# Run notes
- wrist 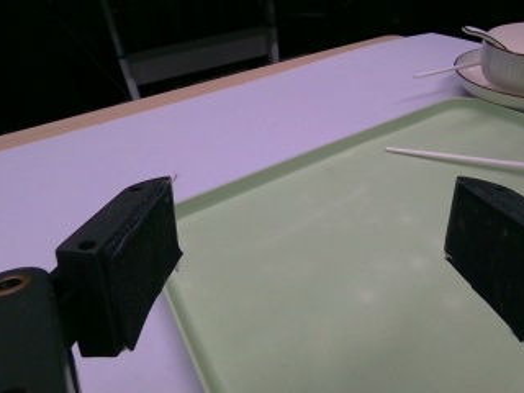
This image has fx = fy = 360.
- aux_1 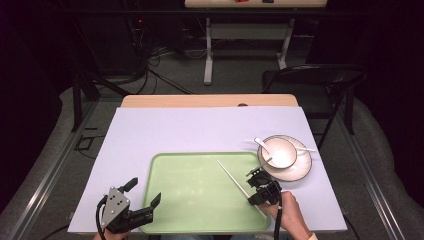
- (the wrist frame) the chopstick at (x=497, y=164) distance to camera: 30.3cm
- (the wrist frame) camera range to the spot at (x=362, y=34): 127.1cm
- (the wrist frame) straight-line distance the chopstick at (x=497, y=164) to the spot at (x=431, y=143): 6.3cm
